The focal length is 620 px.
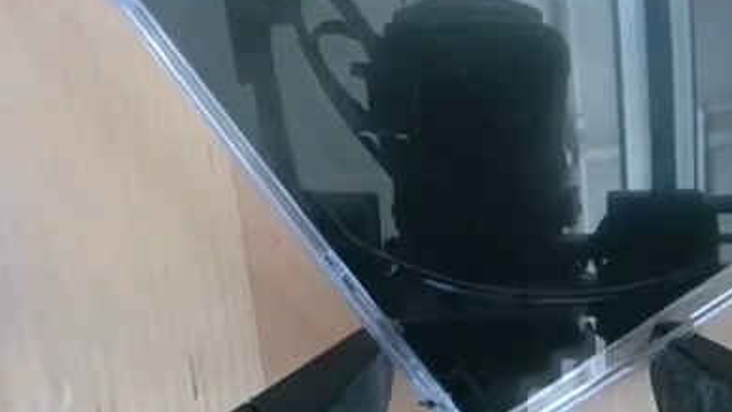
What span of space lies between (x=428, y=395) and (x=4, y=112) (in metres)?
0.08

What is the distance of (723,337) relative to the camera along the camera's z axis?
96 mm

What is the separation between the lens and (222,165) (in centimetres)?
10.3

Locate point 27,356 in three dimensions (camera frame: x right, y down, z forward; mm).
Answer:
(-57, 26, 111)

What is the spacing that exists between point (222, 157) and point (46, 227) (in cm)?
3.2

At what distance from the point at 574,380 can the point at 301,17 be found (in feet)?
0.24

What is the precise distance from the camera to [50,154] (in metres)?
0.11

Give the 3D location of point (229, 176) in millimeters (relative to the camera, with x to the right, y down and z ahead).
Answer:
(-21, -4, 103)

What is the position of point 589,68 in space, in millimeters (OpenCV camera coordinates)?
(34, -21, 93)

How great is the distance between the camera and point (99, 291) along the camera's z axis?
0.11 metres

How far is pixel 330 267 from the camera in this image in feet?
0.33

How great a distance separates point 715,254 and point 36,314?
11.3 centimetres

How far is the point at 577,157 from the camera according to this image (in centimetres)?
9.4

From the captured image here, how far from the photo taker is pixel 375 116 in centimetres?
9.7

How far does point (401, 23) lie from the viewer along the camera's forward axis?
9.5cm

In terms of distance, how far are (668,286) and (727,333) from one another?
0.048 ft

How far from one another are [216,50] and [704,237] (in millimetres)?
82

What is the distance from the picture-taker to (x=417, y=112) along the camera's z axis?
0.10 metres
